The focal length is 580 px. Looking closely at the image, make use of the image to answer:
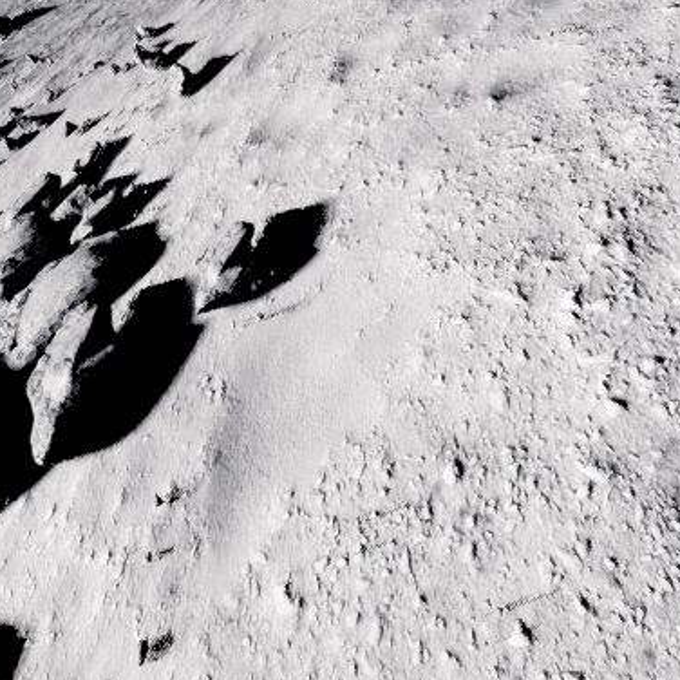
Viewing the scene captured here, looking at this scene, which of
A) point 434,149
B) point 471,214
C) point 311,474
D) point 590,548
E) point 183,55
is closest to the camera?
point 590,548

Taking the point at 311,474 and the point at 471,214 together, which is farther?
the point at 471,214

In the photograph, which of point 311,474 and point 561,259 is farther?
point 311,474

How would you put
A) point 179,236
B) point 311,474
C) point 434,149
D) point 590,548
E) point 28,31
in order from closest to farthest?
point 590,548 → point 311,474 → point 434,149 → point 179,236 → point 28,31

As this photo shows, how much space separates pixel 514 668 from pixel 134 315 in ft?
13.4

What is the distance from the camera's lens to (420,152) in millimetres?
3848

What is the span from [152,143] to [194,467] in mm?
5657

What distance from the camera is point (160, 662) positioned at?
2.91m

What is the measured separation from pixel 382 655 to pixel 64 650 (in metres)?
1.92

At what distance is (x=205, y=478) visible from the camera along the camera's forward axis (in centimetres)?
338

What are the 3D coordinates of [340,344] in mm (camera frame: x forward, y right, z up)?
(3292, 23, -7)

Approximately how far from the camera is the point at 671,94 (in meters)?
2.71

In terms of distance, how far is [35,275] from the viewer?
686 cm

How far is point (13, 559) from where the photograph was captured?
13.6 feet

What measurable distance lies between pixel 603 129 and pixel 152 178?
5.48m

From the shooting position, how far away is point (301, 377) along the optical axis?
335 cm

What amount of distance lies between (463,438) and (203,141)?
5.37 metres

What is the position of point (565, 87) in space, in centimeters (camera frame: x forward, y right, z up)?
(328, 141, 157)

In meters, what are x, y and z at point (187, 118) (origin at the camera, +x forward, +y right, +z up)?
(7.52, -1.96, 2.92)

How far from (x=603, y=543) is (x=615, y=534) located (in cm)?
5

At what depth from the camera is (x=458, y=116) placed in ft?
12.5

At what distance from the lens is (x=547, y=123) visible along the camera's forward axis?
3204 millimetres
